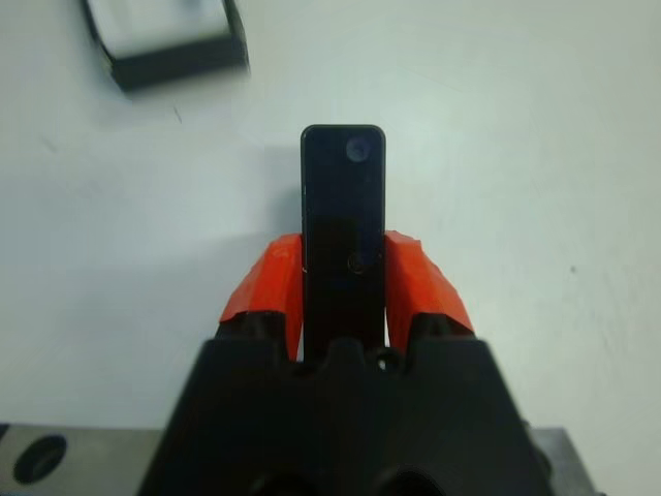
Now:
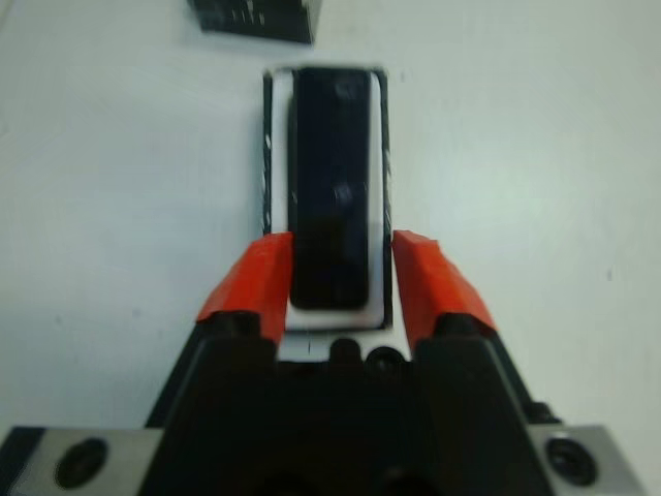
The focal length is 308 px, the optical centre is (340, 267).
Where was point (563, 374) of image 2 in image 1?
[436, 100]
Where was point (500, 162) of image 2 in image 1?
out of view
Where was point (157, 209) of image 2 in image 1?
out of view
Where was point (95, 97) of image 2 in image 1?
out of view
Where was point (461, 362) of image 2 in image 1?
on the gripper
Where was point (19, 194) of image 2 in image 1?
out of view
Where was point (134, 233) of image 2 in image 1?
out of view
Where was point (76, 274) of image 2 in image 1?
out of view
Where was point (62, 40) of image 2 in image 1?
out of view
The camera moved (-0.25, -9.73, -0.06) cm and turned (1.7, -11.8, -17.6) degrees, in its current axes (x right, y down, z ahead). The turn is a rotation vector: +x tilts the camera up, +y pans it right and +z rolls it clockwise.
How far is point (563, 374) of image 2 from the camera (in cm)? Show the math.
In image 1: (436, 100)
Lens distortion: small
Corrected for the turn = (436, 100) rotated by (-1.7, 11.8, 17.6) degrees = (560, 144)
Shift in y = 144 − 374 = -230 px
Pixels from centre = 144 − 267 = -123 px
Depth = (focal length × move down − pixels from centre × move ahead) / shift = (308 × (-9.73) − (-123) × (-0.06)) / (-230) = (-2996.84 − 7.38) / (-230) = -3004.22 / (-230) = 13.1 cm
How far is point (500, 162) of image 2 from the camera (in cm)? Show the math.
In image 1: out of view, so can't triangulate
Estimated depth ≈ 13.7 cm
